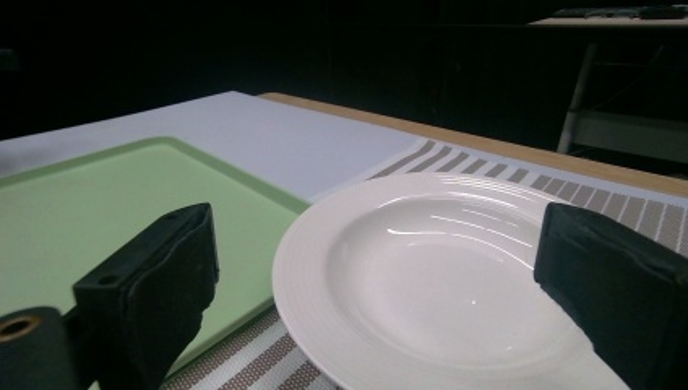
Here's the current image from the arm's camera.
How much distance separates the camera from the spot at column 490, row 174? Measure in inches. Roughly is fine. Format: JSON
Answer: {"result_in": 15}
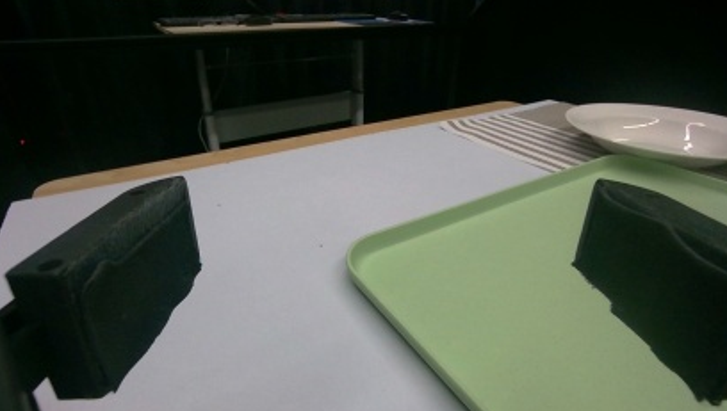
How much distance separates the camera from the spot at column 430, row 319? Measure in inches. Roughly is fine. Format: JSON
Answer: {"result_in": 9}
